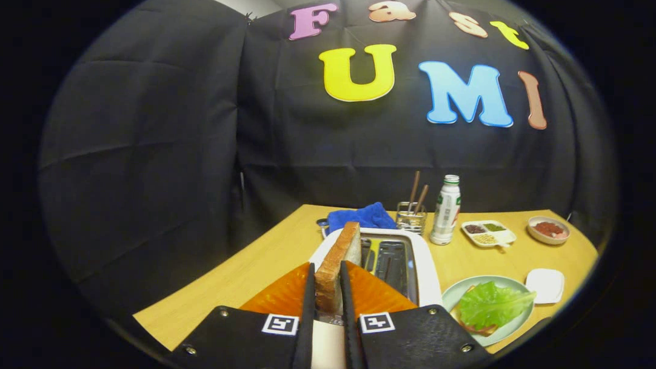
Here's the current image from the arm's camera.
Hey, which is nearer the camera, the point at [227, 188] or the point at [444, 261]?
the point at [444, 261]
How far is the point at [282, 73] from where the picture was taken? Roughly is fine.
roughly 73 cm
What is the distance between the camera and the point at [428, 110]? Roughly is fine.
roughly 60 cm
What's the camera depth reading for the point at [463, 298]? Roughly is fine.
roughly 22 cm
